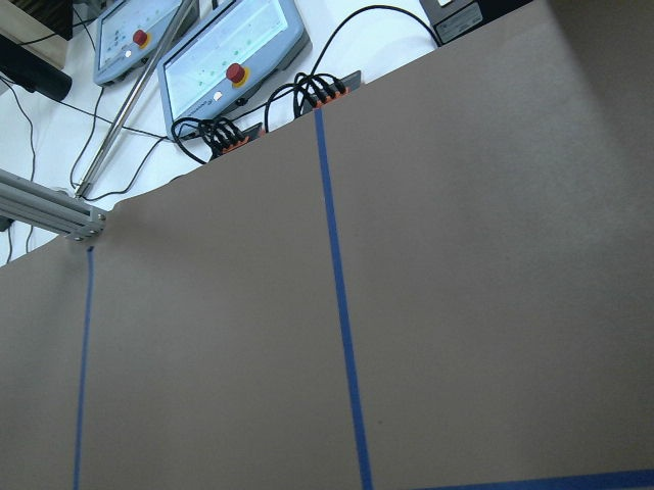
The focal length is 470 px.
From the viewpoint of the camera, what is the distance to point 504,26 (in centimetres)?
45.1

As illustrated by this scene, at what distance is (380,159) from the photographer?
0.47m

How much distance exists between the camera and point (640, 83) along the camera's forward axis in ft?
1.23

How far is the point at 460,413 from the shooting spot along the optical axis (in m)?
0.36

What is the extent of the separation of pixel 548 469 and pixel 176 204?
0.48 meters

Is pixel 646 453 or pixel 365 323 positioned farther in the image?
pixel 365 323

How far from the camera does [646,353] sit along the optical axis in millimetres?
318

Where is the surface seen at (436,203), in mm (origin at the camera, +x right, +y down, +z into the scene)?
(99, -36, 425)

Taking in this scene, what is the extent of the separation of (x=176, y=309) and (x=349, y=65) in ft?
1.29

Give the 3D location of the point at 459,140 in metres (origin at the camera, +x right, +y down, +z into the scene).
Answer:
(0.122, -0.095, 0.434)

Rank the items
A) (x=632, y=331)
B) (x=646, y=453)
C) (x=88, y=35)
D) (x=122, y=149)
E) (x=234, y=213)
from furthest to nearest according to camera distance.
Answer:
(x=88, y=35)
(x=122, y=149)
(x=234, y=213)
(x=632, y=331)
(x=646, y=453)

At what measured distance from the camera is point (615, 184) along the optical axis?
1.181ft

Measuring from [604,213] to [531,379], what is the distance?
0.449ft

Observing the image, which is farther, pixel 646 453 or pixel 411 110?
pixel 411 110

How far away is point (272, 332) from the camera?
0.46 metres

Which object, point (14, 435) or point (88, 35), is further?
point (88, 35)

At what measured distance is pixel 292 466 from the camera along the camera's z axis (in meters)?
0.41

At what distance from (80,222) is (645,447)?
688 millimetres

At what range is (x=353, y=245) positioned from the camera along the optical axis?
45.2 cm

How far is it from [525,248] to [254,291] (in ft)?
0.87

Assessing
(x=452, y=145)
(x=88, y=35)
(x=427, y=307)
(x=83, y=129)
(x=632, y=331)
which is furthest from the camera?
(x=88, y=35)

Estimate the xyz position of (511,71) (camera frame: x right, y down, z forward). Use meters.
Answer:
(0.169, -0.157, 0.431)

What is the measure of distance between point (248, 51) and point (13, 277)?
0.50 metres
